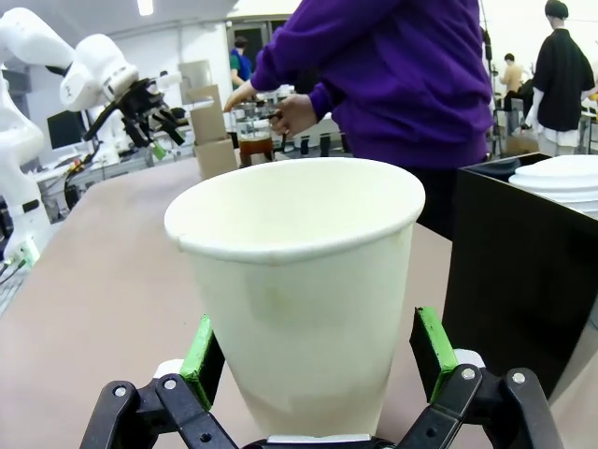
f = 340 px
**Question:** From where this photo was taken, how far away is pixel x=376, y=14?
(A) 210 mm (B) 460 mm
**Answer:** (B)

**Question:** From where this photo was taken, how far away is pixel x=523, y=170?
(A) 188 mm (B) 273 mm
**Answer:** (A)

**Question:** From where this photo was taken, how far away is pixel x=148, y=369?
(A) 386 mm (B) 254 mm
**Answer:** (B)

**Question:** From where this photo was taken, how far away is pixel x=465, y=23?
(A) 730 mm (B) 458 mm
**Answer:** (B)

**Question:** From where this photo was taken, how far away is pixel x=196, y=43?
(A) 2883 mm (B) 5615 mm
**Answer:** (B)

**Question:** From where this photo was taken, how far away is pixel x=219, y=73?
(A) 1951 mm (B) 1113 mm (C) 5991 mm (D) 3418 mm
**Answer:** (C)

